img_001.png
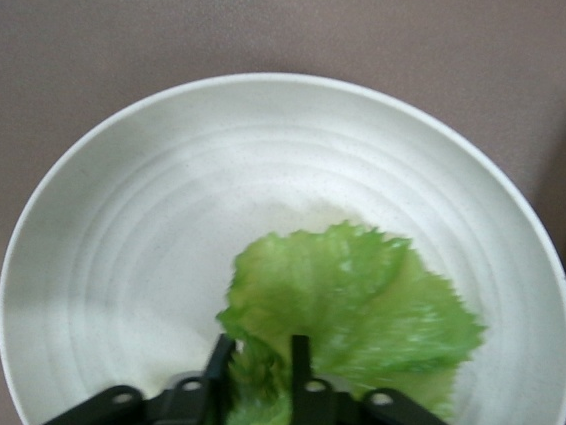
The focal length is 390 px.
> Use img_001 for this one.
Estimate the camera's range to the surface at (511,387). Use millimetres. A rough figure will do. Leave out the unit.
151
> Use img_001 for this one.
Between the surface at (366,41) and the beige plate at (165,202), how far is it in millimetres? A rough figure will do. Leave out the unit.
100
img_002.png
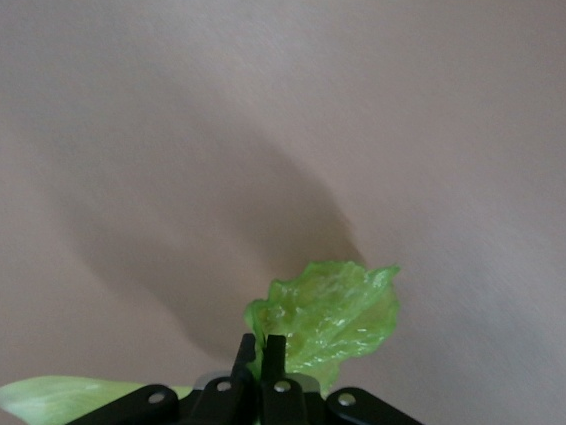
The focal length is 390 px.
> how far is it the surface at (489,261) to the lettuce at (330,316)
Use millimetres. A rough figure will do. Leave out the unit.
113
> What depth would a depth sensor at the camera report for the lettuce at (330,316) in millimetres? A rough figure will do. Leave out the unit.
165
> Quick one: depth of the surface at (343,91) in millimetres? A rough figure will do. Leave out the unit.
208
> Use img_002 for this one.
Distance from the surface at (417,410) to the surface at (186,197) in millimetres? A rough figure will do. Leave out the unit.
198
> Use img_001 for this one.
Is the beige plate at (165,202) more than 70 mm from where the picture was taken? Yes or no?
yes
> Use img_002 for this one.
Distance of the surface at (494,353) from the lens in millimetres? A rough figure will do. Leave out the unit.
230
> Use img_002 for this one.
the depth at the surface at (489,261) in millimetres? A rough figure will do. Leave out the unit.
219
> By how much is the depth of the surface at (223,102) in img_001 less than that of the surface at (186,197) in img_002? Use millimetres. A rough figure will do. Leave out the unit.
94
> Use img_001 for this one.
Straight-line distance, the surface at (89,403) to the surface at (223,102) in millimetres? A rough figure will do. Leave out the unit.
101
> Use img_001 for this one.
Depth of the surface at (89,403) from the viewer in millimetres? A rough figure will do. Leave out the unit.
107
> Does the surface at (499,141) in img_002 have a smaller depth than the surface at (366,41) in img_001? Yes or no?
no
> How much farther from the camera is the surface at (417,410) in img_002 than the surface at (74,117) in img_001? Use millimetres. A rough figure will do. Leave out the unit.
77
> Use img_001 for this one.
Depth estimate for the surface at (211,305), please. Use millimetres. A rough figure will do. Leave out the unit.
168
